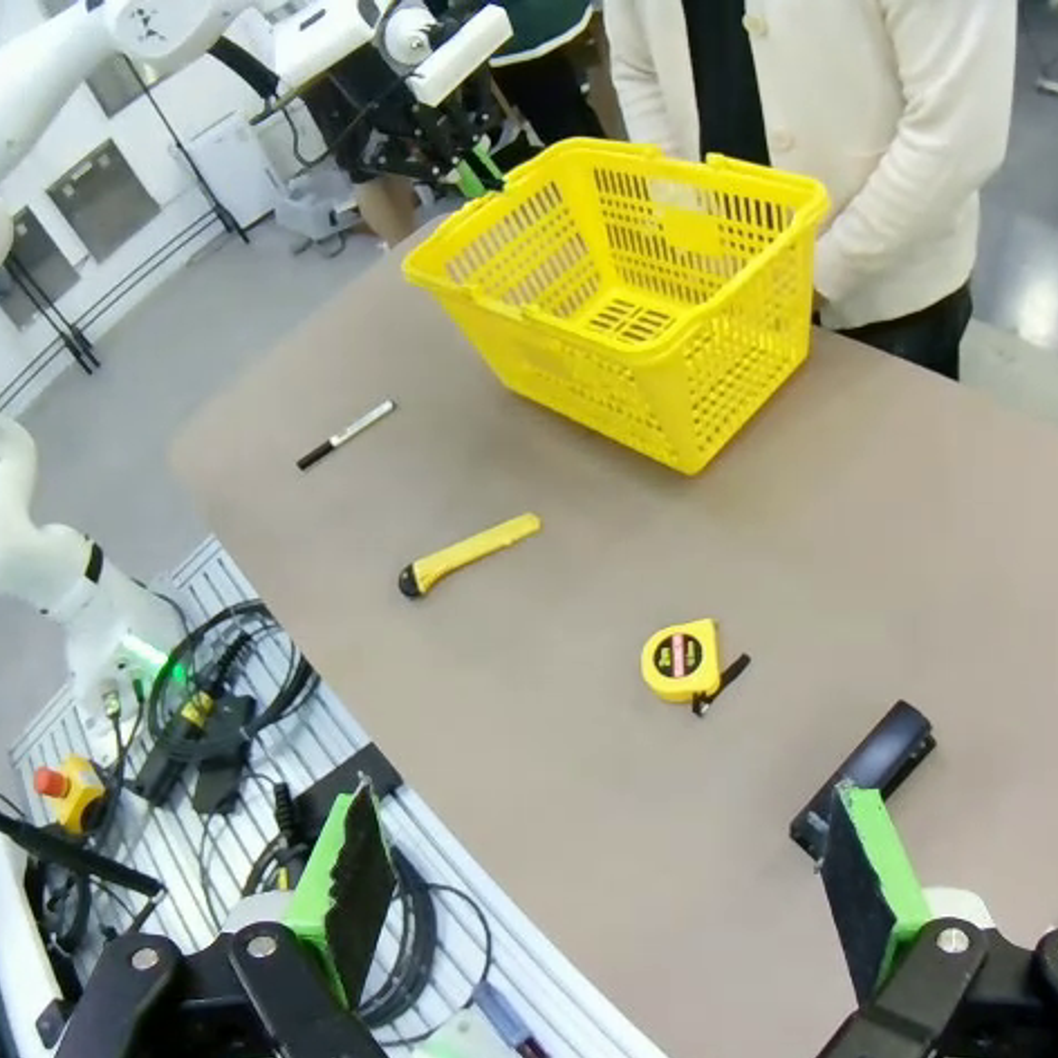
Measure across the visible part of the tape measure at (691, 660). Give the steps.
True span ~ 6.3 cm
Endpoints: (657, 695), (715, 636)
Apparent span = sqrt((715 - 657)**2 + (695 - 636)**2) = 83 px
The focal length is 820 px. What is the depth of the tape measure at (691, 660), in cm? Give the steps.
Distance = focal length * true span / apparent span = 820 * 6.3 / 83 = 62.2 cm
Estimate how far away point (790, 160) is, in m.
0.757
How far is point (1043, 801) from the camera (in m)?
0.481
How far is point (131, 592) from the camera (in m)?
0.965
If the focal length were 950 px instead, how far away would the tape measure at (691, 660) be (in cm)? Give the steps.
Distance = focal length * true span / apparent span = 950 * 6.3 / 83 = 72.1 cm
